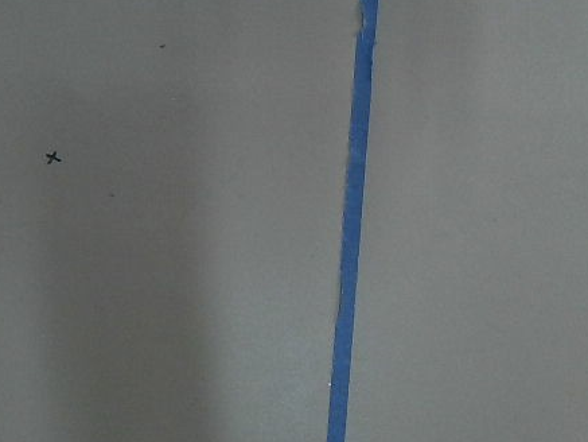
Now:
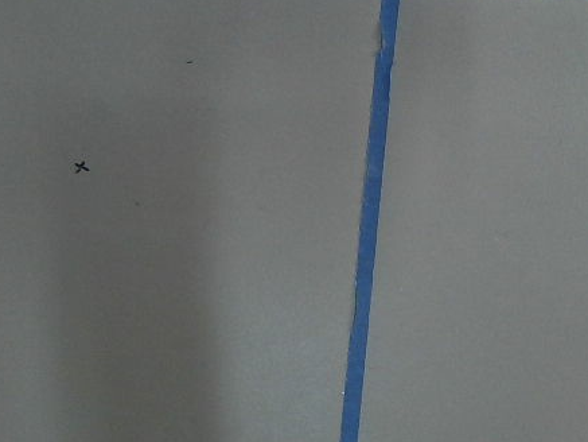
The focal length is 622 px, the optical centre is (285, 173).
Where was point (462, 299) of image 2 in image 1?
[450, 287]
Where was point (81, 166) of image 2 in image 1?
[52, 157]
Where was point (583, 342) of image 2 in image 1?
[576, 328]
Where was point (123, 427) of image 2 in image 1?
[104, 424]
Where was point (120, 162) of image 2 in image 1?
[93, 152]
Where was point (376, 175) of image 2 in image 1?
[359, 161]
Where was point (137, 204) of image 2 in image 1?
[113, 195]
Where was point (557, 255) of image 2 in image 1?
[548, 239]
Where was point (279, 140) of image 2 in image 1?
[258, 126]
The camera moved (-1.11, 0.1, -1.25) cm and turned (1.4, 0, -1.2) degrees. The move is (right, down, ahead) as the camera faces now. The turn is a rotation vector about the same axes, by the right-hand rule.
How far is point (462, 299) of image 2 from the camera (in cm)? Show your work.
In image 1: (450, 287)
Lens distortion: small
Corrected for the turn = (450, 287) rotated by (-1.4, 0, 1.2) degrees = (448, 306)
Parallax in x = 448 - 462 = -14 px
Pixels from centre = 448 - 285 = 163 px
Depth = (focal length * move right - pixels from centre * move ahead) / parallax = (622 * (-1.11) - 163 * (-1.25)) / (-14) = (-690.42 - (-203.75)) / (-14) = -486.67 / (-14) = 34.8 cm
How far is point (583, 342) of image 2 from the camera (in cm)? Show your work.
In image 1: (576, 328)
Lens distortion: small
Corrected for the turn = (576, 328) rotated by (-1.4, 0, 1.2) degrees = (574, 350)
Parallax in x = 574 - 583 = -9 px, too small to triangulate
Depth by eye: about 35.9 cm
